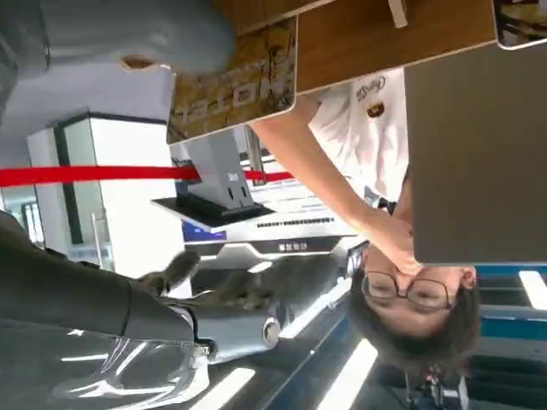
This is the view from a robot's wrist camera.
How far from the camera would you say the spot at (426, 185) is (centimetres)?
24.5
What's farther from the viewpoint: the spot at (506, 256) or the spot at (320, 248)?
spot at (320, 248)
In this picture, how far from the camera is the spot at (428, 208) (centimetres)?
24.1
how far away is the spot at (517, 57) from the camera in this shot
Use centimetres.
23.4
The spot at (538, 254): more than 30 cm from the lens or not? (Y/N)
N.
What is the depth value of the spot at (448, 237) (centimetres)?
23.2
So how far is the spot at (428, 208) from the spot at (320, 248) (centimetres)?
787.6
